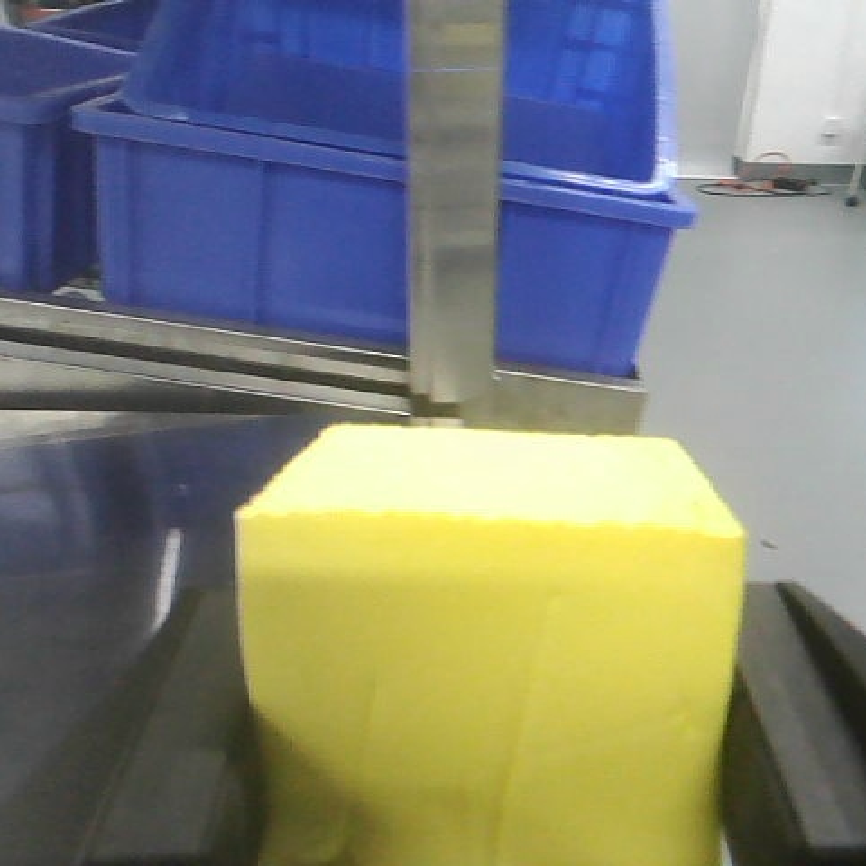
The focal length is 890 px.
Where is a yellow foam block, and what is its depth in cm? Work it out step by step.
Location: (489, 648)
Edges: (240, 645), (735, 645)
Span in pixels = 735 - 240 = 495 px
True span ≈ 4.8 cm
Distance from the camera = focal length · true span / span in pixels = 890 · 4.8 / 495 = 8.6 cm
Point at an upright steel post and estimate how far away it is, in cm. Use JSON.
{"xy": [455, 199], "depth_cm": 62.2}
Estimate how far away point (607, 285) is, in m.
0.73
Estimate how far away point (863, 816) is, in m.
0.07
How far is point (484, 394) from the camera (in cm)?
68.6
